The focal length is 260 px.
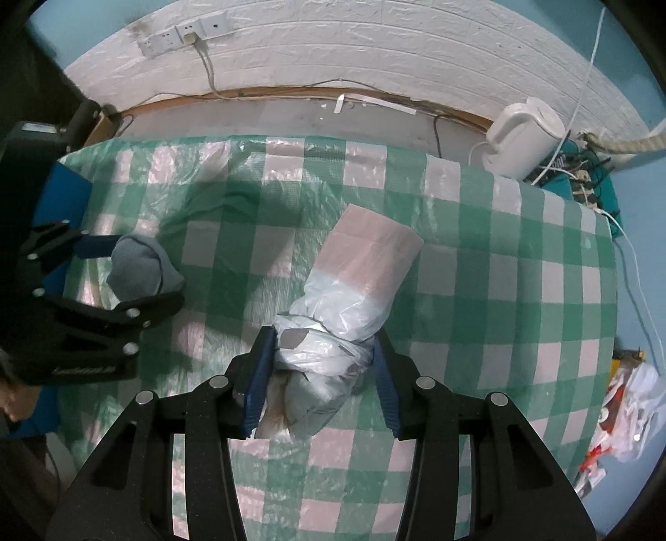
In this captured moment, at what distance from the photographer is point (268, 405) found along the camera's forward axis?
0.099 meters

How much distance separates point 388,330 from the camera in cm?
16.7

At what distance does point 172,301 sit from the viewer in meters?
0.147

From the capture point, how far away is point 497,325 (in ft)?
0.521

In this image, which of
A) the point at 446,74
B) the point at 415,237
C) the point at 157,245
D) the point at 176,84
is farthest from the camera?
the point at 176,84

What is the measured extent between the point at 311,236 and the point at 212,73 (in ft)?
2.561

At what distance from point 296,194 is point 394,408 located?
0.492ft

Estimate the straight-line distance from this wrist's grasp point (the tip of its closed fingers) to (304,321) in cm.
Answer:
3.0

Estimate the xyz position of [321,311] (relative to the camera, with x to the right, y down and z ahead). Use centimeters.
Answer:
(0.0, 1.7, 10.5)

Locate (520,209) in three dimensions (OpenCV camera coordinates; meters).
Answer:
(0.160, -0.049, 0.159)

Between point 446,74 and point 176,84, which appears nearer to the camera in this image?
point 446,74

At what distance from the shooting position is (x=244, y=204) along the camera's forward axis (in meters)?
0.181

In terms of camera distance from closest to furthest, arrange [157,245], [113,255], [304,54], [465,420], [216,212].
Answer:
[465,420], [113,255], [157,245], [216,212], [304,54]

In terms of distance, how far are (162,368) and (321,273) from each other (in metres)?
0.159

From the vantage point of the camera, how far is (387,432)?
153 millimetres

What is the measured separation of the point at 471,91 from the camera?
47.9 cm

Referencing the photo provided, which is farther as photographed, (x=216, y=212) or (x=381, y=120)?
(x=381, y=120)

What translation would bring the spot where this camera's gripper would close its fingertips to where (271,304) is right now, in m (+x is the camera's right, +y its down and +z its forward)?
(-0.036, -0.012, 0.044)

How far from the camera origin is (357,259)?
0.354ft

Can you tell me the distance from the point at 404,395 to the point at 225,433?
2.23 inches

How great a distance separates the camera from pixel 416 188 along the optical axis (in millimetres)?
169

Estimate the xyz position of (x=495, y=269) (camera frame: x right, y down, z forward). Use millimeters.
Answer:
(132, 0, 164)

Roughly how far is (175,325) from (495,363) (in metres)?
0.249

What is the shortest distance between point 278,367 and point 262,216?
11.5 centimetres

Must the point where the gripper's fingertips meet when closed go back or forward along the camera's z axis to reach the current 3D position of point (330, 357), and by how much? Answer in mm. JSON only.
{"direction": "back", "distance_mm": 35}

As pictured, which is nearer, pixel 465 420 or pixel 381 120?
pixel 465 420

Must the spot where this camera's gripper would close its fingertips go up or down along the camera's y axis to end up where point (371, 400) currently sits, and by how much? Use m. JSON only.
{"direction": "down", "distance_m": 0.054}
